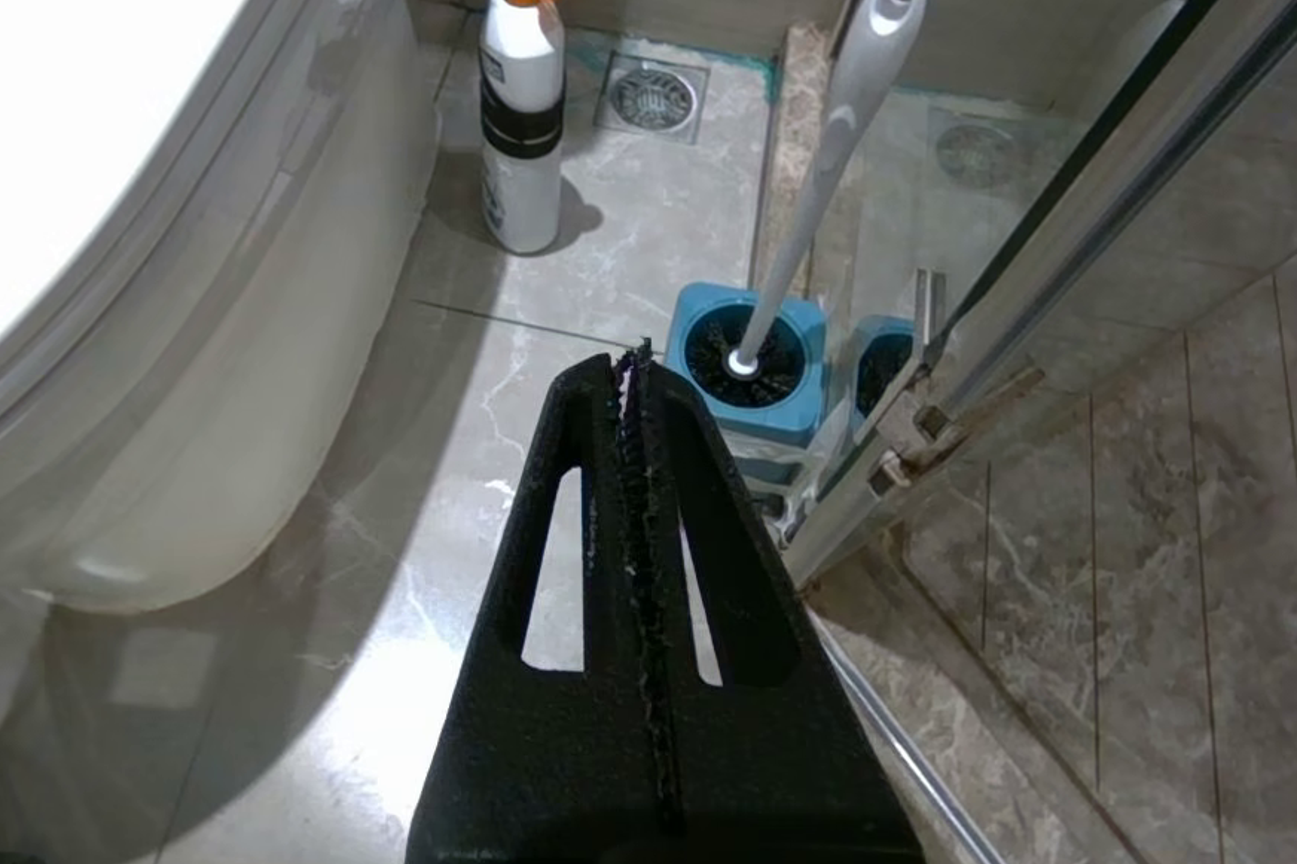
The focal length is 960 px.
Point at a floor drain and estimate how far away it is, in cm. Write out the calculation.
Position in the image: (649, 94)
Opposite edges: (611, 90), (693, 109)
Span in the image = √((693 − 611)² + (109 − 90)²) = 84 px
True span ≈ 7.7 cm
Distance from the camera = focal length × true span / span in the image = 960 × 7.7 / 84 = 88.0 cm
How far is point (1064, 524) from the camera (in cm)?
66.7
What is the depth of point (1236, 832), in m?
0.579
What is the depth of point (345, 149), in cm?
63.9
